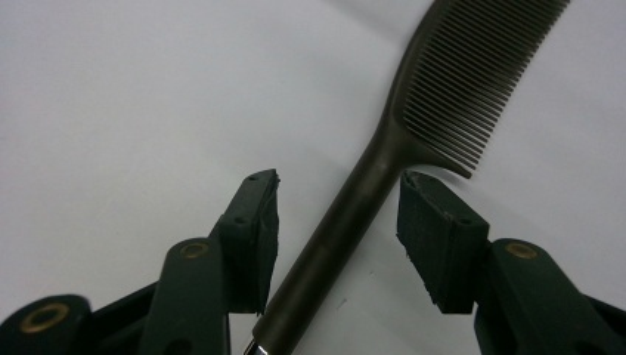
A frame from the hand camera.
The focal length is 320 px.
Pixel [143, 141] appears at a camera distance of 6.3 inches.
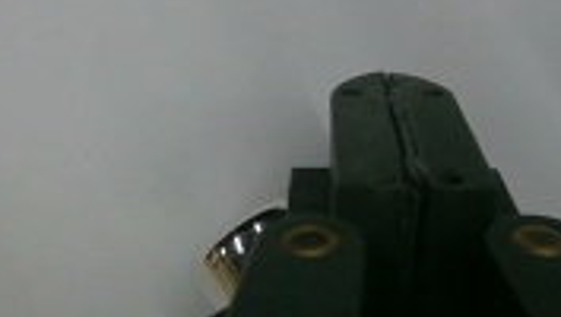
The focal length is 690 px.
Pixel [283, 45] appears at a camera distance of 4.9 inches.
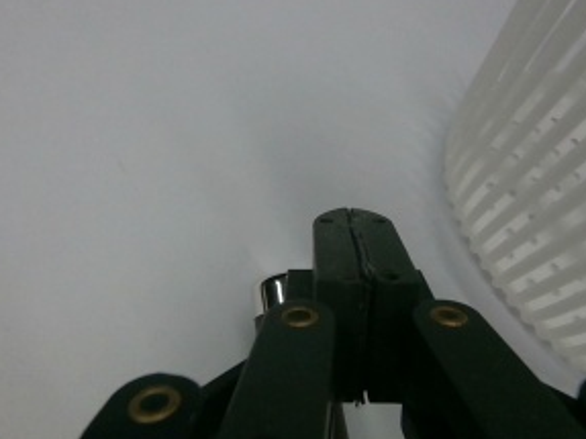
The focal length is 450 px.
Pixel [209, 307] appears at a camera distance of 5.1 inches.
